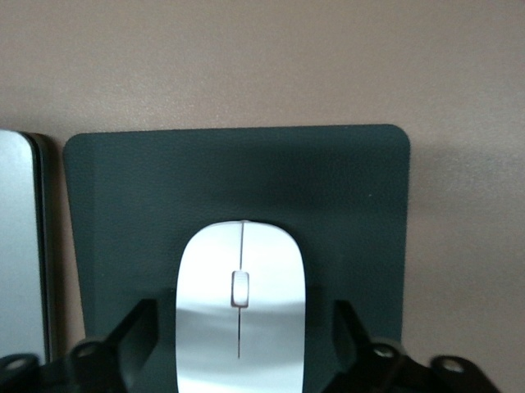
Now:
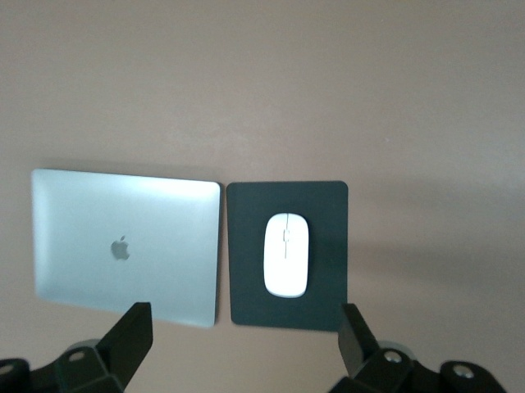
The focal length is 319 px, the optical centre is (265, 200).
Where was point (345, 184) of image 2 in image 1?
[404, 134]
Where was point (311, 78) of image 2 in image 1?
out of view
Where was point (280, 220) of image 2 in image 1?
[221, 244]
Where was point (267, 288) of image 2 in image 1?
out of view
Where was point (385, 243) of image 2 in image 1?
[497, 291]
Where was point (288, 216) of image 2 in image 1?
[243, 231]
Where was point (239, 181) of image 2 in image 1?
[102, 130]
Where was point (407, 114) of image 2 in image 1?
out of view
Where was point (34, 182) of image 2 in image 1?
out of view
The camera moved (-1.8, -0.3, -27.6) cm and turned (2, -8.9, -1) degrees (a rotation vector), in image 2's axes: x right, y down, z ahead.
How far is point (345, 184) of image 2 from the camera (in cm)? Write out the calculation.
Same point in image 1: (404, 134)
Lens distortion: small
Corrected for the turn = (404, 134) rotated by (-2, 8.9, 1) degrees = (468, 143)
Parallax in x = 468 - 345 = 123 px
Pixels from centre = 468 - 265 = 203 px
Depth = (focal length × move right - pixels from centre × move ahead) / parallax = (319 × (-1.8) - 203 × (-27.6)) / 123 = (-574.2 - (-5602.8)) / 123 = 5028.6 / 123 = 40.9 cm
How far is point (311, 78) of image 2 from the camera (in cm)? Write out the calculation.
Same point in image 1: out of view, so can't triangulate
Depth by eye ≈ 40.6 cm
